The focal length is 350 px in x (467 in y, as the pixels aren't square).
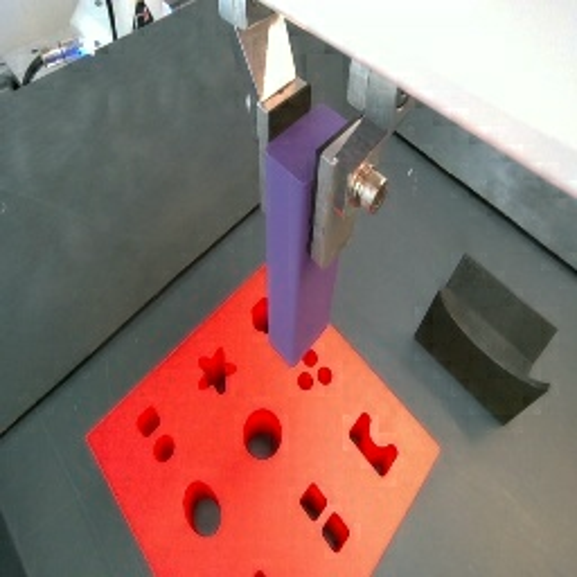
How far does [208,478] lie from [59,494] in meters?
0.158

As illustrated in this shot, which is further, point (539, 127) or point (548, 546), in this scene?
point (548, 546)

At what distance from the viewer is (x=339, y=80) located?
625 millimetres

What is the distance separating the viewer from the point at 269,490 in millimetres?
303

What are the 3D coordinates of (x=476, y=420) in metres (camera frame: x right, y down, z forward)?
(0.218, 0.109, 0.391)

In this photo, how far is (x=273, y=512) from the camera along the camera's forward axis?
11.63 inches

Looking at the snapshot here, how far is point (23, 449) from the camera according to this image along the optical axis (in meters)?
0.355

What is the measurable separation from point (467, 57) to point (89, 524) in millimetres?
394

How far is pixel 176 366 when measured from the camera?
1.144ft

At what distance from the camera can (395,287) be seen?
1.530 feet

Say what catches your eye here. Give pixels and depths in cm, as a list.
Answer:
- red block [262, 429]: 35.7 cm

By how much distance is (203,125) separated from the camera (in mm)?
441

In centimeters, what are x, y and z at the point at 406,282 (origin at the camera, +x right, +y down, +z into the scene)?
(16.7, -0.8, 47.0)

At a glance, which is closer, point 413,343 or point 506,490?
point 506,490

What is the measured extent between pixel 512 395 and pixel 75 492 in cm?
44.4

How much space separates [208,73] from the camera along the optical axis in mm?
426

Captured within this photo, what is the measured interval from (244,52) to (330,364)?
273mm

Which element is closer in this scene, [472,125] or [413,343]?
[472,125]
